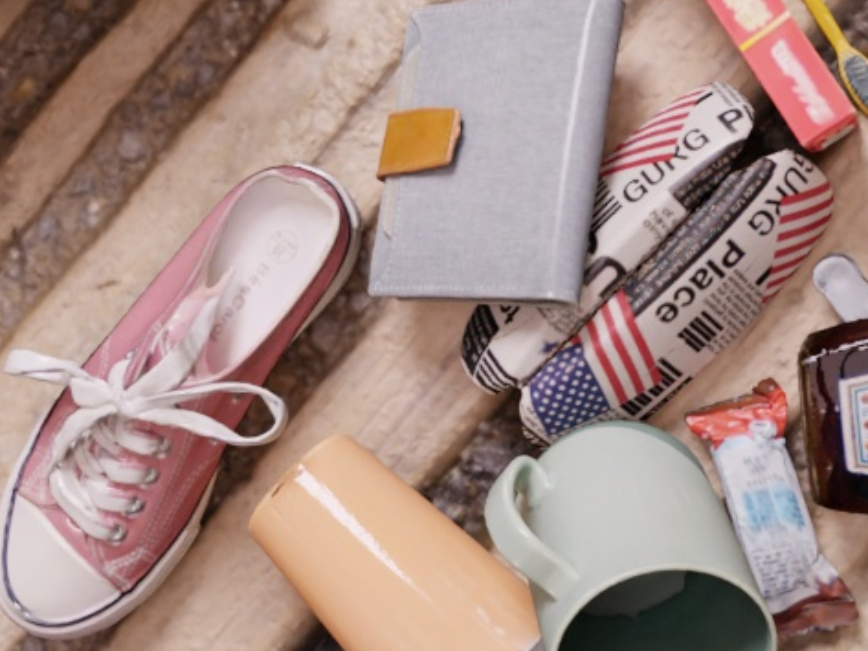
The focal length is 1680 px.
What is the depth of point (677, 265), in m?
0.659
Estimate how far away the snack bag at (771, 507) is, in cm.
68.7
